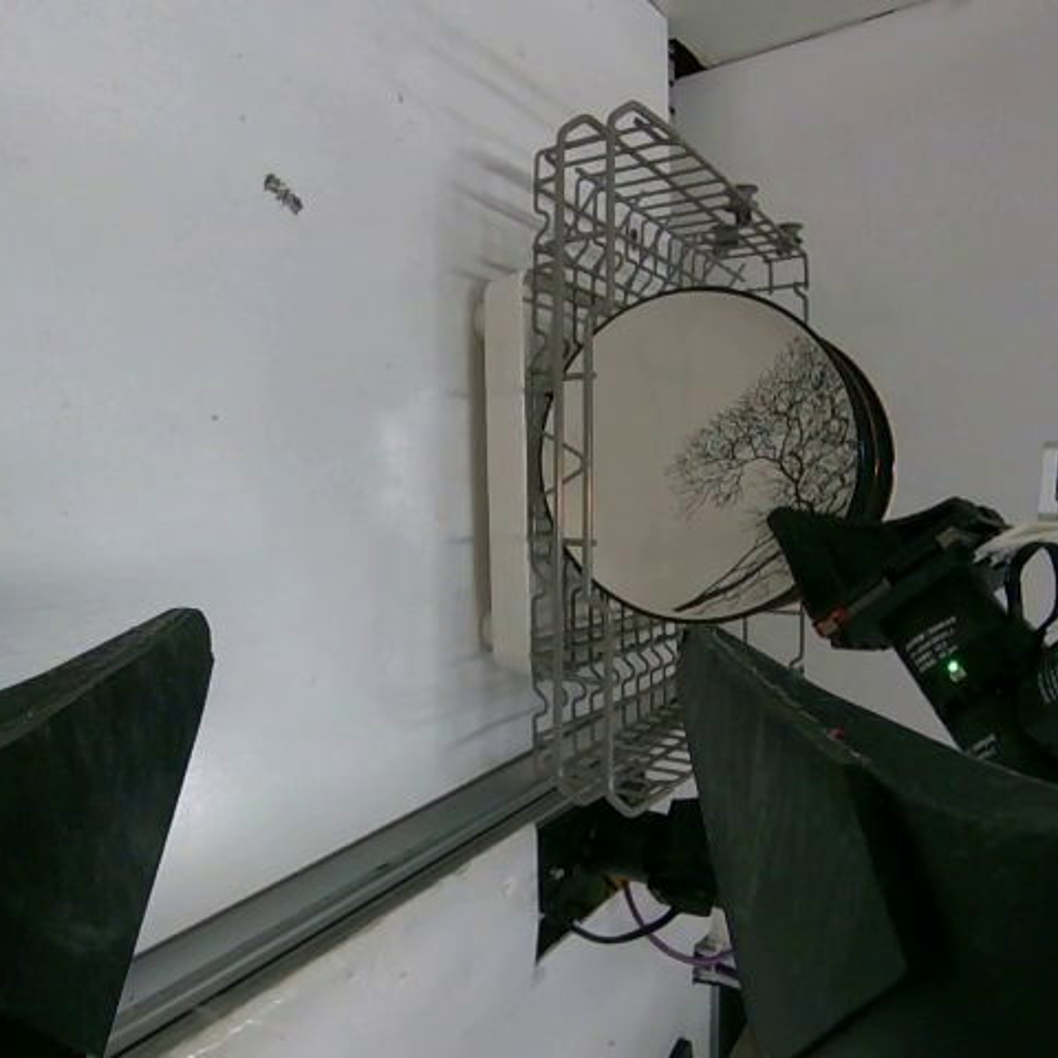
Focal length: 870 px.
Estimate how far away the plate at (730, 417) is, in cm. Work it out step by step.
Actual size ≈ 20.6 cm
Opposite edges: (741, 292), (741, 616)
Apparent size = 616 − 292 = 324 px
Distance from the camera = focal length × actual size ÷ apparent size = 870 × 20.6 ÷ 324 = 55.3 cm
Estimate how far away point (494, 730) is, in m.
0.66
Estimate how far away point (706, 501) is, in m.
0.57
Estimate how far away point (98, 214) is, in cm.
39.0
